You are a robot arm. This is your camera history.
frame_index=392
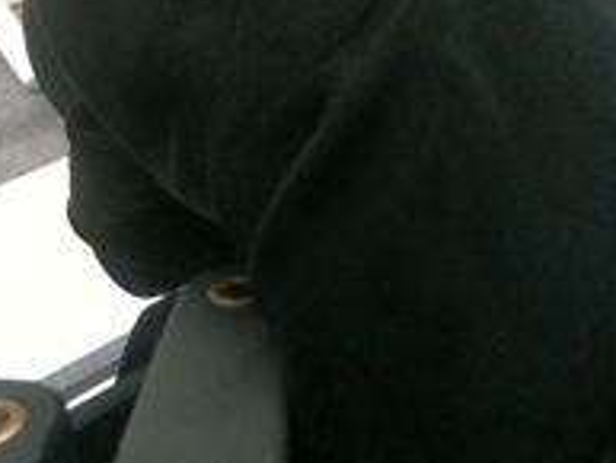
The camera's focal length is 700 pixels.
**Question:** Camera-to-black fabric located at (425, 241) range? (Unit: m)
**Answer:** Approx. 0.065 metres

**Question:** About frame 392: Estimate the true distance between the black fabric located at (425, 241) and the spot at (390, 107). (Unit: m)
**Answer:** Approx. 0.013 metres

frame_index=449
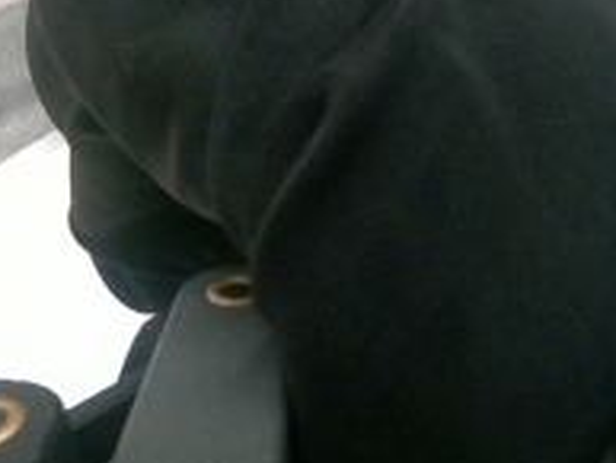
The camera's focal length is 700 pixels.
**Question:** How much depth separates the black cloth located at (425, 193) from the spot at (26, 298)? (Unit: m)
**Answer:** Approx. 0.340 metres

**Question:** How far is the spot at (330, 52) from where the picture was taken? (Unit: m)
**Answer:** Approx. 0.071 metres

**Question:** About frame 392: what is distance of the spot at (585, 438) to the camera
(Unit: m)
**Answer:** Approx. 0.065 metres

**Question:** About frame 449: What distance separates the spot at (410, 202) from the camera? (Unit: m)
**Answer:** Approx. 0.066 metres

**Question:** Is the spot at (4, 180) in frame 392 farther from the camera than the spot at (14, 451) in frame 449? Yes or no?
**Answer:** Yes

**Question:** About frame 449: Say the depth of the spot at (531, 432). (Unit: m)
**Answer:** Approx. 0.064 metres

